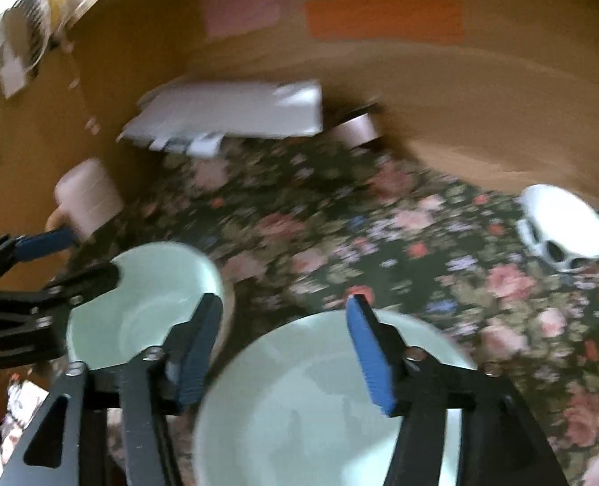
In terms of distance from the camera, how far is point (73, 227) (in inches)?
11.04

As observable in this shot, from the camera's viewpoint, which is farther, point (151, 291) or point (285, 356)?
point (151, 291)

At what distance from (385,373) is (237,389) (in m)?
0.139

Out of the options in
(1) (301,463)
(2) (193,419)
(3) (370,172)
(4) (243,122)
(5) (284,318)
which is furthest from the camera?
(3) (370,172)

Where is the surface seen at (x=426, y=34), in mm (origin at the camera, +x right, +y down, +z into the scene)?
(162, -252, 239)

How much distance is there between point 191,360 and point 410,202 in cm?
33.2

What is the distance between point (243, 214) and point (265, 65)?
0.240 m

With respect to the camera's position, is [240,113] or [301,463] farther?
[240,113]

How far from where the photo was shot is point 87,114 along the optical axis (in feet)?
0.920

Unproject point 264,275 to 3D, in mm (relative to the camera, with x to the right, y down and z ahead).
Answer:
(-37, 35, 287)

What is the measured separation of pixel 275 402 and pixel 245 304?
106 mm

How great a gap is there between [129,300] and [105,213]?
5.57 inches

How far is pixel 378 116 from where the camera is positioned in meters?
0.353

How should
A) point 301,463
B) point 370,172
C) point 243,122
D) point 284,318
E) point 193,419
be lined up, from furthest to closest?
point 370,172 → point 243,122 → point 284,318 → point 193,419 → point 301,463

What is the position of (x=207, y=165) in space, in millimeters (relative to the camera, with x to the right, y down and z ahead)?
(-121, -102, 342)

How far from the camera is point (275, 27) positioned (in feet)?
1.016

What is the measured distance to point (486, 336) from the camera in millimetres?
193

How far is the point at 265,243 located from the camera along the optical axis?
1.052 feet

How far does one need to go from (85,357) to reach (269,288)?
0.622ft

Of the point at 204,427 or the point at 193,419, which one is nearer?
the point at 204,427

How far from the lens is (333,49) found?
0.307 meters

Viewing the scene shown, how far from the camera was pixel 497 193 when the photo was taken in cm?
32.7

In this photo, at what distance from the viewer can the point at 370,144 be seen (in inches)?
13.37
